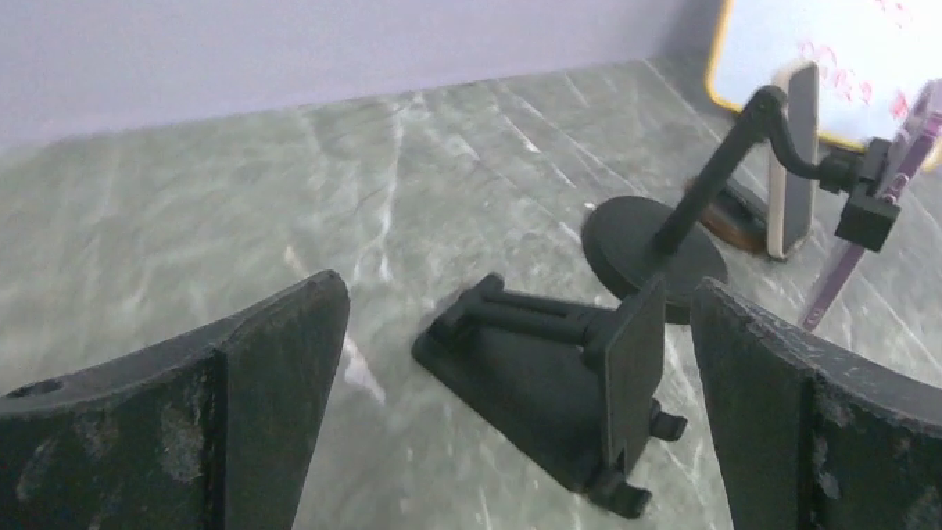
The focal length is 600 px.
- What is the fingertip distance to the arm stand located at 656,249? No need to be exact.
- 29 cm
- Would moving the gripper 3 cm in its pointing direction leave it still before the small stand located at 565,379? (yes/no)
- yes
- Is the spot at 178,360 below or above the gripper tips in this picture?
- below
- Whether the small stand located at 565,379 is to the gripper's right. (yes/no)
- yes
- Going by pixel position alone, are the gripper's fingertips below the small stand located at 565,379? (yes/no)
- no
